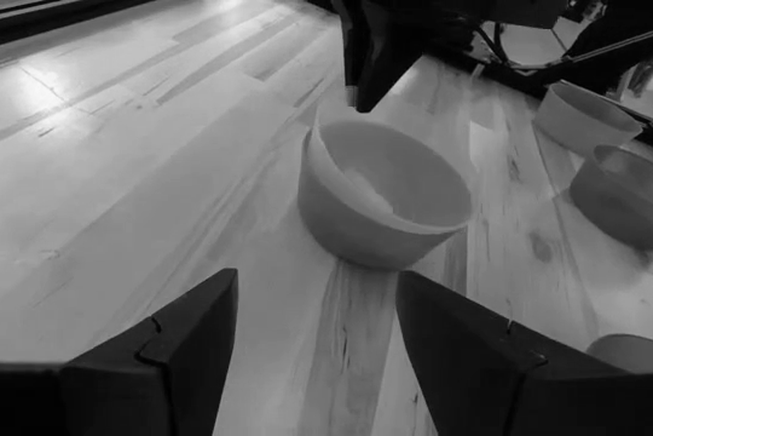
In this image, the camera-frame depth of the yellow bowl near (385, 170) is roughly 11.5 in.
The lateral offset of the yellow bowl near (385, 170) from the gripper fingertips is 2.4 in right.
